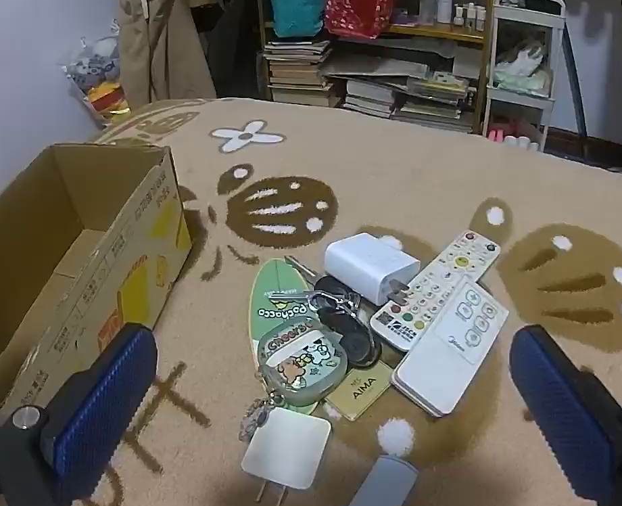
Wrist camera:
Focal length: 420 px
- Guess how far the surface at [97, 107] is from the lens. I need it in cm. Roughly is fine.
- The camera is 117 cm from the surface at [97, 107].
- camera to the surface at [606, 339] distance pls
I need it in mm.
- It's about 276 mm away.
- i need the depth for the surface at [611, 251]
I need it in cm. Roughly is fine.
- Close to 34 cm.
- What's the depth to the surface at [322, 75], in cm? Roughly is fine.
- About 118 cm.
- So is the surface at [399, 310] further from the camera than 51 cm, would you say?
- No
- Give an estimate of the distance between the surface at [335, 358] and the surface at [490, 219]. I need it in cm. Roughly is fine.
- I'd say 23 cm.
